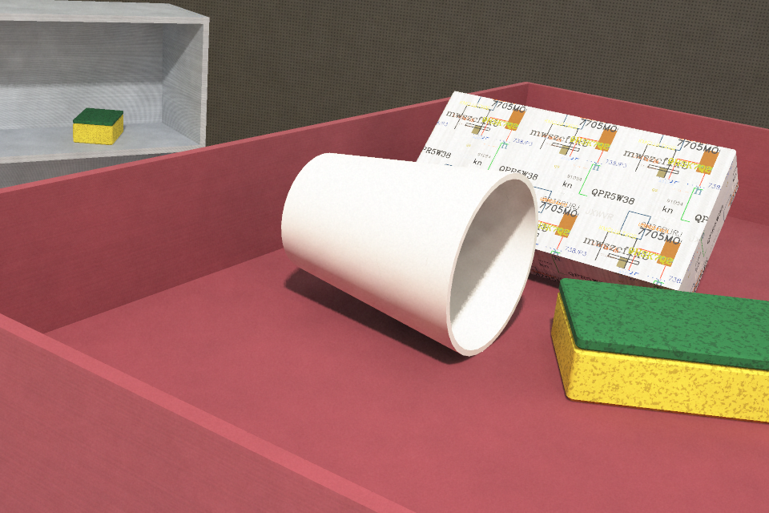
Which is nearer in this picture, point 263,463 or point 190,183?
point 263,463

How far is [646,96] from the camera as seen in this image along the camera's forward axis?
10.398 ft

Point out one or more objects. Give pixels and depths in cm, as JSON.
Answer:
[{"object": "cup", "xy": [416, 241], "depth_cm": 42.5}]

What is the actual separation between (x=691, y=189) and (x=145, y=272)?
11.79 inches

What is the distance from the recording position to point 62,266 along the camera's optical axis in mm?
438

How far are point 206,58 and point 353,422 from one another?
1400mm

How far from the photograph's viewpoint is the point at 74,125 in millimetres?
1659

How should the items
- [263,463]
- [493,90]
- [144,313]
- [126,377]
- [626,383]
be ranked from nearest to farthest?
[263,463]
[126,377]
[626,383]
[144,313]
[493,90]

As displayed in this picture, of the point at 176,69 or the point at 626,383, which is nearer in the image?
the point at 626,383

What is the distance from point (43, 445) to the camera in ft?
0.932

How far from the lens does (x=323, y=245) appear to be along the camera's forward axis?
462mm

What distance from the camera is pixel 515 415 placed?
0.409 m

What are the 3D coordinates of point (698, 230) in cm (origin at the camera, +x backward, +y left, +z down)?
(-50.9, -17.0, -1.4)

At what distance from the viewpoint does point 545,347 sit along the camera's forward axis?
0.478 metres

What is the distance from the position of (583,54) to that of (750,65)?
1.770ft

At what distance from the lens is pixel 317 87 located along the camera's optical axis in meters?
3.364

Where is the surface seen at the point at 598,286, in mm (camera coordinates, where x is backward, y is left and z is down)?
(-475, -108, 15)

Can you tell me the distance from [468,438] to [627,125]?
45.5 centimetres
